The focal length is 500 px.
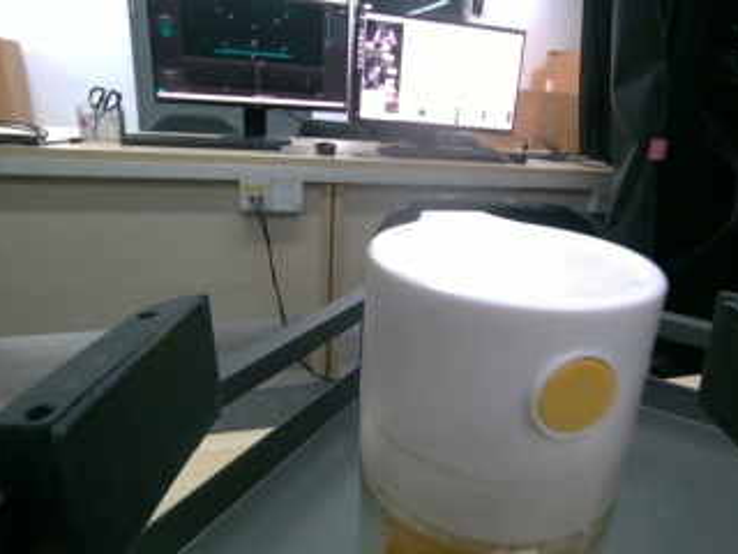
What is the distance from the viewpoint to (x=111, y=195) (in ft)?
4.485

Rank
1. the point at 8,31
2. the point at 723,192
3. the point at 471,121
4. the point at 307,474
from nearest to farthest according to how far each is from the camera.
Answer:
the point at 307,474
the point at 723,192
the point at 471,121
the point at 8,31

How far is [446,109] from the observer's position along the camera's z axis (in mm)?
1794

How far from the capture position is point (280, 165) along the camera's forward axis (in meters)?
1.448

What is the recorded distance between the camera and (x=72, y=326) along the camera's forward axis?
4.812 feet

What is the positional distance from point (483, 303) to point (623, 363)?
1.27 inches

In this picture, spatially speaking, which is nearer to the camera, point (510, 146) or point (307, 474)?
point (307, 474)

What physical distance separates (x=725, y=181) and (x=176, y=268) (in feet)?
5.073

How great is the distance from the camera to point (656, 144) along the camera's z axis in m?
1.321

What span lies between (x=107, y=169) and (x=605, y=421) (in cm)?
146.0

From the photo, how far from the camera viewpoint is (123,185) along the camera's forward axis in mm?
1365

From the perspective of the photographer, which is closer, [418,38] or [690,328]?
[690,328]

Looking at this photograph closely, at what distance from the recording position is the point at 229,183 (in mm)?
1433

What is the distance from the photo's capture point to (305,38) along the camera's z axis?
1.688 m

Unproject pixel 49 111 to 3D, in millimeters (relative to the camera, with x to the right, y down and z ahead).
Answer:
(-1944, -1010, 3211)

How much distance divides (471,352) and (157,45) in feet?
5.901

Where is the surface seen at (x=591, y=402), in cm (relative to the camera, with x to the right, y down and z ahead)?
(4.3, 2.4, 9.2)

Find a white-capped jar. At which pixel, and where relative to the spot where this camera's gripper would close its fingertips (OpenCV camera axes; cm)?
(508, 382), offset (0.7, 1.1, -2.3)
